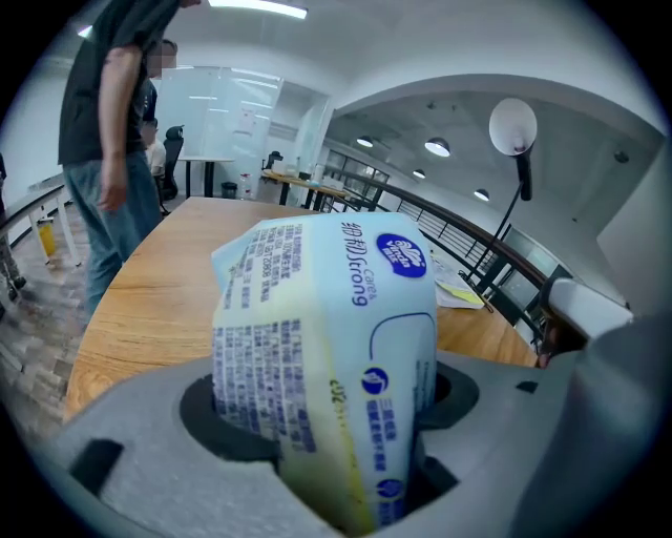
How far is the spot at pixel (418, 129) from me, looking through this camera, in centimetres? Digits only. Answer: 356.5
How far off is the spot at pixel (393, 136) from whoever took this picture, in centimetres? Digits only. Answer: 448.8
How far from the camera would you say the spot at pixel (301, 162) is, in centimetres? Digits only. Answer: 325.6
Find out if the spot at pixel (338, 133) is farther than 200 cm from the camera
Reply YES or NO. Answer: YES.
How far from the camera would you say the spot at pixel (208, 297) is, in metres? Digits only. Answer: 0.178
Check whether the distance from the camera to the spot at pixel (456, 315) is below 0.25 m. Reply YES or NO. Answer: NO.
